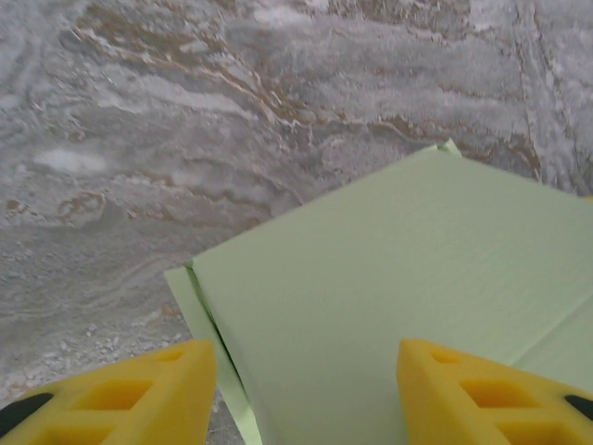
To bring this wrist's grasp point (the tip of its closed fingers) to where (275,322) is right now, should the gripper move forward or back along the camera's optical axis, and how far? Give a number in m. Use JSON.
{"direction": "forward", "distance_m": 0.030}

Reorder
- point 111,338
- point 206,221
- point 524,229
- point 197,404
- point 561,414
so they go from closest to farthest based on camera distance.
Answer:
point 561,414, point 197,404, point 524,229, point 111,338, point 206,221

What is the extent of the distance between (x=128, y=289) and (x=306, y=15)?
0.206 meters

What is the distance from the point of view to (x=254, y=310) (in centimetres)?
12.9

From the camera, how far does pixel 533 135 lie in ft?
0.883

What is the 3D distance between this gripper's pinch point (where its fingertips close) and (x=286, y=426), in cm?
2.1

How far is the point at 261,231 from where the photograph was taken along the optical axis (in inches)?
6.27

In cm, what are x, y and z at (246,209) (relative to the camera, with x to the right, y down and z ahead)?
(-3.0, -0.8, 20.4)

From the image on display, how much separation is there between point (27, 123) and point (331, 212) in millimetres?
164

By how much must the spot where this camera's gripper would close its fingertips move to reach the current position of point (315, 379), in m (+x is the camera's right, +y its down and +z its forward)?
(0.003, 0.011, 0.014)

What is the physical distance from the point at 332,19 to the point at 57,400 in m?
0.262

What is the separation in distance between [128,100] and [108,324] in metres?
0.120

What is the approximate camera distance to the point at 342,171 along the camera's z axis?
22.3cm

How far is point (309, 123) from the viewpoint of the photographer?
22.6 cm

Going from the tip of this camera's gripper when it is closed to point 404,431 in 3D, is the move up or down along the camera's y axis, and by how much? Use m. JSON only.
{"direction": "down", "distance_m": 0.019}

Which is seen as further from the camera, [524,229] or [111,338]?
[111,338]

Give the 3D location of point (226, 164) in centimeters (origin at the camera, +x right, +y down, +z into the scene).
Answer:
(-4.2, -3.3, 20.7)

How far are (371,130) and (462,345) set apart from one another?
0.159 m

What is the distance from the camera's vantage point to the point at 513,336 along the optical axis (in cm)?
11.0

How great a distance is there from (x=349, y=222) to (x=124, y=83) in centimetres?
15.1

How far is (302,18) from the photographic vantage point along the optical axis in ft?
0.798

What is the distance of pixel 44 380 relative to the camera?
162 millimetres

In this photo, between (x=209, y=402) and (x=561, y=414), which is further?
(x=209, y=402)

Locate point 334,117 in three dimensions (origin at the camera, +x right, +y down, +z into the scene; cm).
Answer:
(2.2, -6.7, 23.1)

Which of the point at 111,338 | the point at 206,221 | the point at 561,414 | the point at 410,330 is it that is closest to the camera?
the point at 561,414

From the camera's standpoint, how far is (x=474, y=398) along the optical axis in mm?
70
